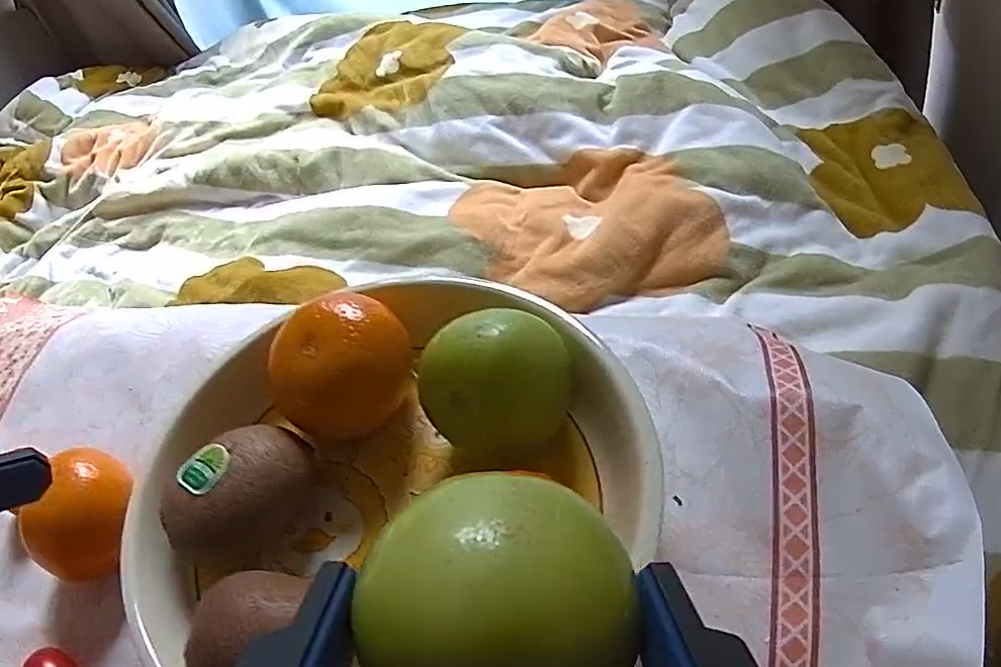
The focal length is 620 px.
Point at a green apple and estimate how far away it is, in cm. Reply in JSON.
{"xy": [494, 602], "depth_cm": 9.4}
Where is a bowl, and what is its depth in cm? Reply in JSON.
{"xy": [607, 456], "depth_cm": 21.4}
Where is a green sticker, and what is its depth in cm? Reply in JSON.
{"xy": [202, 470], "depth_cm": 20.5}
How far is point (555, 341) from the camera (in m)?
0.21
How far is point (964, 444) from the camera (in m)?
0.35
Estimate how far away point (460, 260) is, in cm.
57.7
